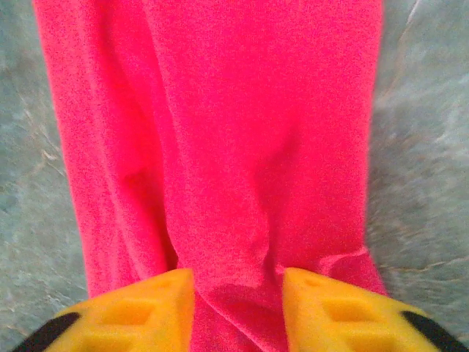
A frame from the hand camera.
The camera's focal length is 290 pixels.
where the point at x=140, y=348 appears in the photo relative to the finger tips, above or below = below
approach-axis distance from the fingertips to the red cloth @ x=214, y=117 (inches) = 1.6
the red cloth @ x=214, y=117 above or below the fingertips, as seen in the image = above
